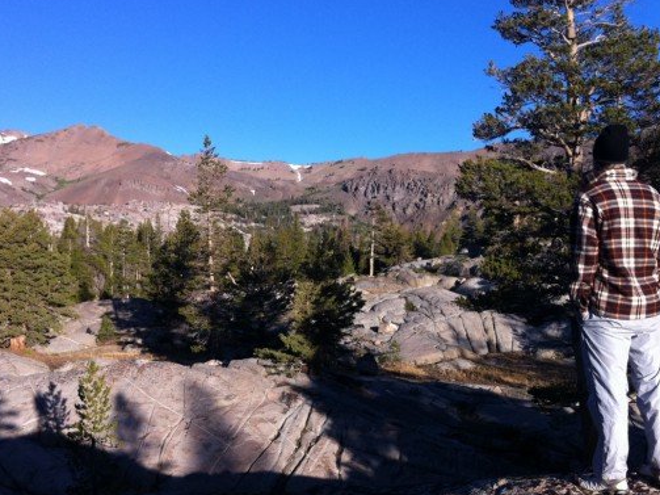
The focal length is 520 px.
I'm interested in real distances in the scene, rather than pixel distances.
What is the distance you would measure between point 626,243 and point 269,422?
14307mm

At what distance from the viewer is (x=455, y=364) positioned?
34679 millimetres

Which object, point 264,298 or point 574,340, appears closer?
point 574,340

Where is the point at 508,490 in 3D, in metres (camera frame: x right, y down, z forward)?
(1.67, 2.28, 4.82)

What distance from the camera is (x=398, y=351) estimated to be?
36.1m

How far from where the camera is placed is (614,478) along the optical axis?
4343 mm

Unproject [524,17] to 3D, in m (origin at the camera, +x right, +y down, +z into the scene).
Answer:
(5.54, -6.53, 14.82)

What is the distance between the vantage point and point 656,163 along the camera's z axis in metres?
13.4

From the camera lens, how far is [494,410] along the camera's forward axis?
20475 mm

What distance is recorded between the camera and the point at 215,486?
46.9 ft

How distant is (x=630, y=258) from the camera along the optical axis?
4113 mm

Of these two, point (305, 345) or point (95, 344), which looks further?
point (95, 344)

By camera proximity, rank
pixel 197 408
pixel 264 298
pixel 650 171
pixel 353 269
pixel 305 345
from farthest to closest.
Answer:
pixel 353 269, pixel 264 298, pixel 305 345, pixel 197 408, pixel 650 171

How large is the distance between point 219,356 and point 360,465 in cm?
2562

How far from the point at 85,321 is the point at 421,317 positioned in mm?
31365

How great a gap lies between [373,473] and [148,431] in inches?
289

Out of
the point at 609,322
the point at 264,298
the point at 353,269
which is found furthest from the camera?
the point at 353,269

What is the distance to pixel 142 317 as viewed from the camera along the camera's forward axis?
50.1 meters

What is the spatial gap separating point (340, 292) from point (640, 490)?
20.6 metres

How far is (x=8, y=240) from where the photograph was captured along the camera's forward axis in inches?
1559

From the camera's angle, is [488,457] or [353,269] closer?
[488,457]

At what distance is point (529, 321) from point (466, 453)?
450 centimetres

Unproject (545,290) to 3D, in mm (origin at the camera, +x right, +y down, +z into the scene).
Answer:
(5387, 1092, 12912)
